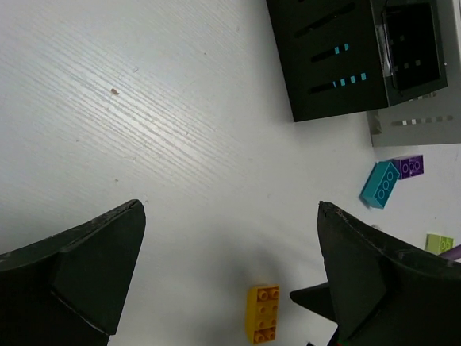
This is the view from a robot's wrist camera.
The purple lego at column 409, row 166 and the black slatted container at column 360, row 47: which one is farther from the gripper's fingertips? the purple lego
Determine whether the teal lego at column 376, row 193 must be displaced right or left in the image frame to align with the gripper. left
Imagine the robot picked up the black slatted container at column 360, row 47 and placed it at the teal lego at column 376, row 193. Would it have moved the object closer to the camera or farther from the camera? farther
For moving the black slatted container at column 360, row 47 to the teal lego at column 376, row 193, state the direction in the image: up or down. down
